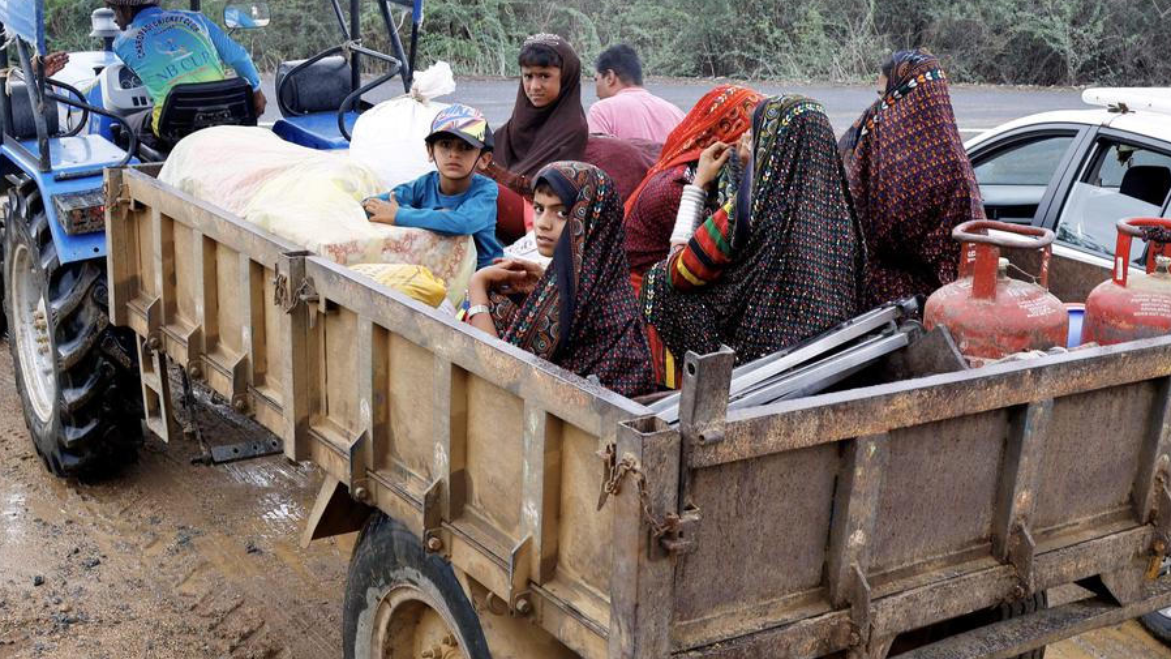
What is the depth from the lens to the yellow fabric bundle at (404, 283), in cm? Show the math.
Edge pixels: (354, 264), (441, 304)
Physical span across the line of sight ≈ 27.8 cm
Span in pixels = √((441 - 354)² + (304 - 264)²) = 96 px
Focal length ≈ 1420 px
Depth = focal length · physical span / span in pixels = 1420 · 27.8 / 96 = 411.2 cm
